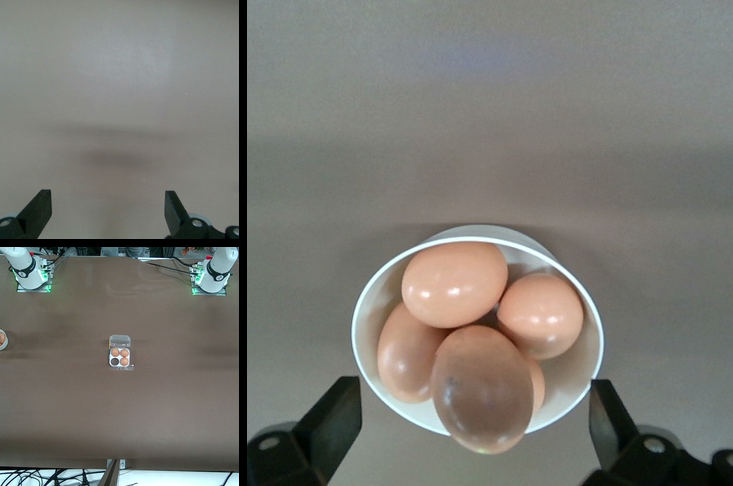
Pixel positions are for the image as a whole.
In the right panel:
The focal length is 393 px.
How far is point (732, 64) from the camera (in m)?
0.175
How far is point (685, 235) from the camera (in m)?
0.209
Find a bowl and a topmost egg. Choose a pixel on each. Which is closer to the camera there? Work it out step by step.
Bowl: at (575, 380), depth ≈ 19.7 cm
Topmost egg: at (482, 387), depth ≈ 15.6 cm
Depths: 15.6 < 19.7
Closer to the camera: topmost egg
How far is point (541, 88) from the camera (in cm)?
18.1
